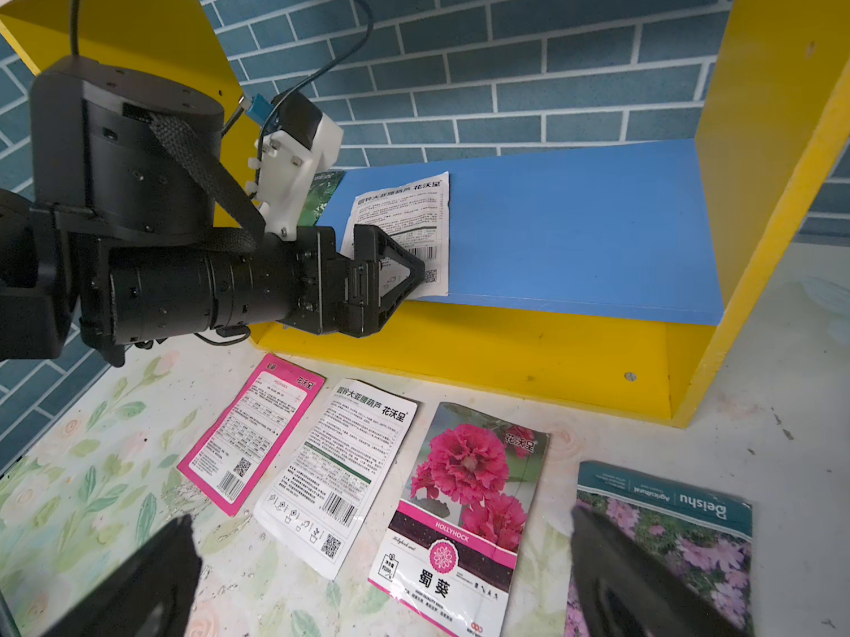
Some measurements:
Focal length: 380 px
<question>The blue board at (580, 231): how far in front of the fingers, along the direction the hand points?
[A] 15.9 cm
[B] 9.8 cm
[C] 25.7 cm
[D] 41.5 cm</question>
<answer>[C]</answer>
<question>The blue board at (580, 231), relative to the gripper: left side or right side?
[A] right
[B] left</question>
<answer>[A]</answer>
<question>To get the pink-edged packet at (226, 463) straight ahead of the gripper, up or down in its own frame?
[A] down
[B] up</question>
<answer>[A]</answer>
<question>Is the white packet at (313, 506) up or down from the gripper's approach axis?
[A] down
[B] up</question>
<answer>[A]</answer>
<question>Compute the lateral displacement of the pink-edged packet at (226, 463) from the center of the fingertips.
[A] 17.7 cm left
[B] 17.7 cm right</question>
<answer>[A]</answer>
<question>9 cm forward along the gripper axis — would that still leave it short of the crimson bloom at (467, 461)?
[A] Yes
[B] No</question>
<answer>[A]</answer>
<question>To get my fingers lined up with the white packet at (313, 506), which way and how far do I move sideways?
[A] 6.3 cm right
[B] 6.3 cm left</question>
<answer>[B]</answer>
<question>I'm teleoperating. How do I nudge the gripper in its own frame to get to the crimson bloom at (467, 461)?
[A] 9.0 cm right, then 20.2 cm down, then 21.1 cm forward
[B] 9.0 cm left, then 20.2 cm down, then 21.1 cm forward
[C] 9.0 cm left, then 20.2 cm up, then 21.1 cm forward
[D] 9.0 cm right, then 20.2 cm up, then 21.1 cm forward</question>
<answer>[A]</answer>
